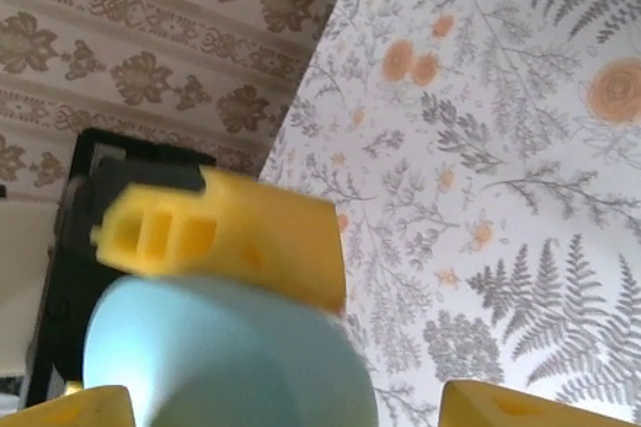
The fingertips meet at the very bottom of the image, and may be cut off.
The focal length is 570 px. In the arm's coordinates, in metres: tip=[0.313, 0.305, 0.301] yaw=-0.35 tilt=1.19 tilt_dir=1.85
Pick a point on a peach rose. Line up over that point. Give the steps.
Peach rose: at (622, 90)
Going straight down, the gripper lands at: (287, 408)
Offset right in the picture ≈ -0.041 m (measured parallel to the ground, though from here the point appears right of the landing spot)
Offset up in the picture ≈ 0.187 m
Picture right, in the arm's axes = (cos(yaw), sin(yaw)) = (cos(-0.35), sin(-0.35)) = (0.939, -0.343)
Picture up, in the arm's axes = (-sin(yaw), cos(yaw)) = (0.343, 0.939)
Move = offset right × picture right + offset up × picture up = -0.041 × (0.939, -0.343) + 0.187 × (0.343, 0.939) = (0.026, 0.190) m
New position = tip + move = (0.313, 0.305) + (0.026, 0.190) = (0.339, 0.495) m
Length of the move = √(0.026² + 0.190²) = 0.192 m
Lined up already (within 0.02 m)? 0.192 ≥ 0.02, so no
